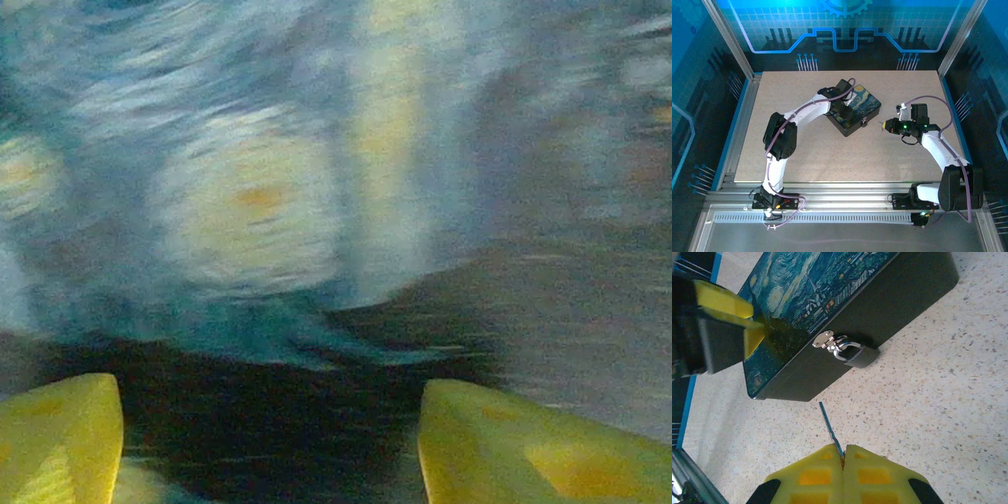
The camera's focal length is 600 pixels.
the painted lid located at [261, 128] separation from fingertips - 4.4 cm.
